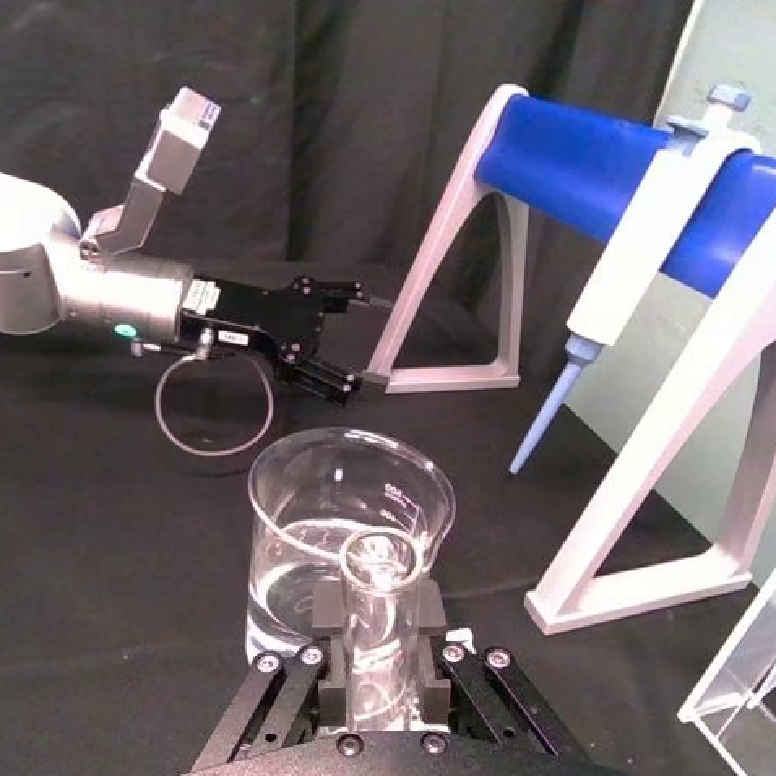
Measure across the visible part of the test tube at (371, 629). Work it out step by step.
Physical size ≈ 1.6 cm
Edges: (344, 629), (418, 629)
Size in the image = 418 − 344 = 74 px
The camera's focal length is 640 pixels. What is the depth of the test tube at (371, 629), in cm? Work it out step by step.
Depth = focal length × physical size ÷ size in the image = 640 × 1.6 ÷ 74 = 13.8 cm
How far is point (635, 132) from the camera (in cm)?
38.5
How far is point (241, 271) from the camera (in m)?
0.863
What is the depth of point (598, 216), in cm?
40.0
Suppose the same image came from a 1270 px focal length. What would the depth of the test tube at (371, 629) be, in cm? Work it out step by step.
Depth = focal length × physical size ÷ size in the image = 1270 × 1.6 ÷ 74 = 27.5 cm
